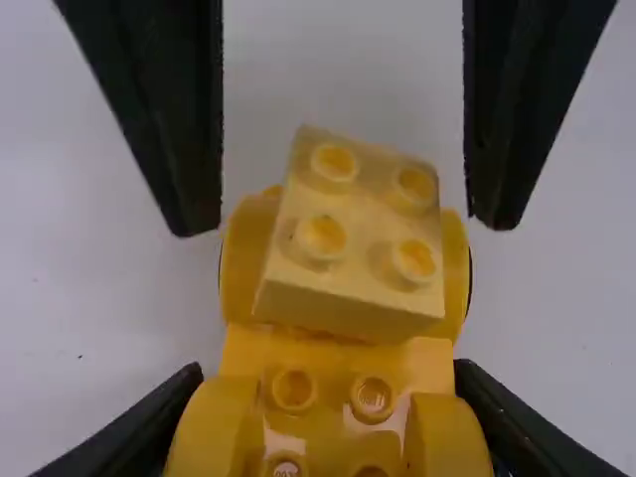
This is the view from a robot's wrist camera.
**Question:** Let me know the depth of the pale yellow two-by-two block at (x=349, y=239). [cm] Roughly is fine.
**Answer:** 7

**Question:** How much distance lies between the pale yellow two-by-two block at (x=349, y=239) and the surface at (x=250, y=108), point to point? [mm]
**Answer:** 108

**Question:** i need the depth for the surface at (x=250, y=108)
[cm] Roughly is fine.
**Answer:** 15

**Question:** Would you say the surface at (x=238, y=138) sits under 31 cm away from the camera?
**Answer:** Yes

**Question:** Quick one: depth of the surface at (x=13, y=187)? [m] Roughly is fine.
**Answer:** 0.13

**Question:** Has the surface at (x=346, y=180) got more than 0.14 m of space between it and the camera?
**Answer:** No

